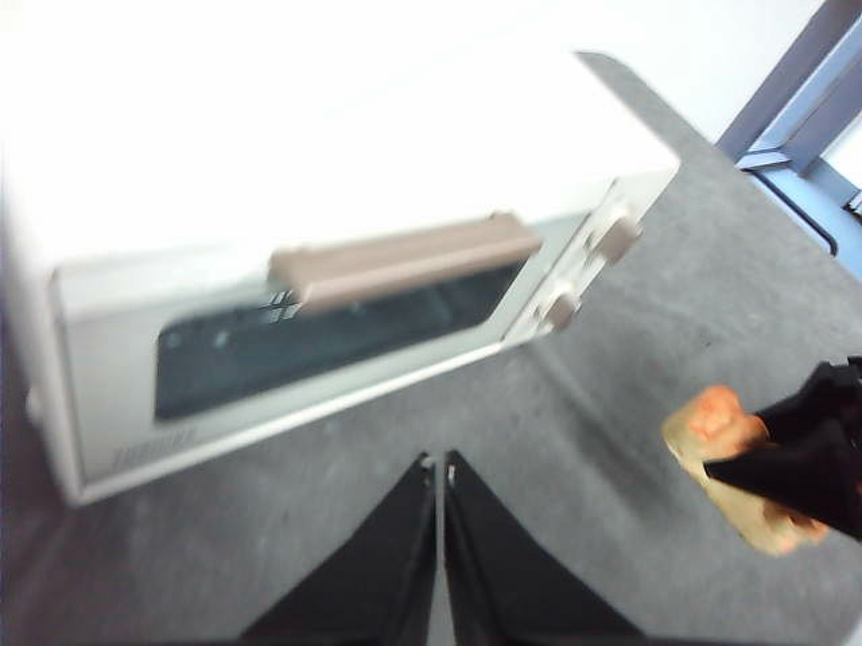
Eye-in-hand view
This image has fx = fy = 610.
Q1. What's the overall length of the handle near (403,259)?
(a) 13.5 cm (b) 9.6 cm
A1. a

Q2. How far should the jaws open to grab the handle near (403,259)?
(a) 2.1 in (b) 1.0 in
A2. b

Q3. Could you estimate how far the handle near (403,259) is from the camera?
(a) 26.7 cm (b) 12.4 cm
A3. a

